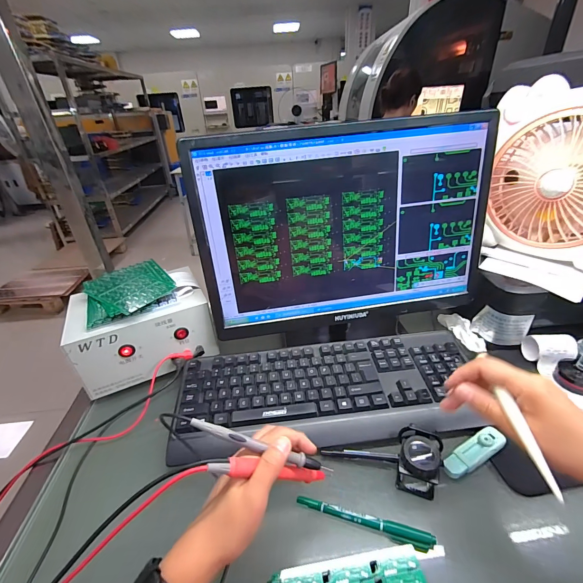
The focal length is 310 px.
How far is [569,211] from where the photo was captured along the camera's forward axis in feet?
1.51

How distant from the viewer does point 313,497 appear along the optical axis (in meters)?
0.34

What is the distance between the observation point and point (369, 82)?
7.980 ft

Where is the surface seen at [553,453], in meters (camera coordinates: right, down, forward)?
(0.208, 0.128, 0.245)

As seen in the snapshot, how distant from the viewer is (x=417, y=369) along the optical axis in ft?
1.49

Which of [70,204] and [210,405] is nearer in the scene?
[210,405]

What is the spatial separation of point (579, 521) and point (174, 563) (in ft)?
1.24

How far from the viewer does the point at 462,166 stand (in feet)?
1.47

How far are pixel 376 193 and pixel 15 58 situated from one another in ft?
1.70

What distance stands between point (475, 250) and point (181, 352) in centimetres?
50.2

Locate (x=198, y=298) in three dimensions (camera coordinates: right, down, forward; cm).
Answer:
(-15.2, 1.1, 50.4)

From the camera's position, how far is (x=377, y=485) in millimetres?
354

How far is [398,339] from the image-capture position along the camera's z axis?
499mm

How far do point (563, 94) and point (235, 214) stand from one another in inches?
19.15

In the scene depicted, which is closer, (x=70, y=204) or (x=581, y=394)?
(x=581, y=394)

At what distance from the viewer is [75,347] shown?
1.390 feet

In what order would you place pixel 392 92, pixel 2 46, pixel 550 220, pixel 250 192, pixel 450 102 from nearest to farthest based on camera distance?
pixel 2 46 → pixel 550 220 → pixel 250 192 → pixel 392 92 → pixel 450 102

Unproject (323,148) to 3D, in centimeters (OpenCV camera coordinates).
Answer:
(4.2, -19.1, 41.3)

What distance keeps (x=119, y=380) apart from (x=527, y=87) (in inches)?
29.74

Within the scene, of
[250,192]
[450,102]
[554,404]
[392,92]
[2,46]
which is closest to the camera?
[554,404]

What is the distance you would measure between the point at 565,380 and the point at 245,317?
1.566 feet

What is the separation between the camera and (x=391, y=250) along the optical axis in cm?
48.0

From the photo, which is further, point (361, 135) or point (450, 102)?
point (450, 102)
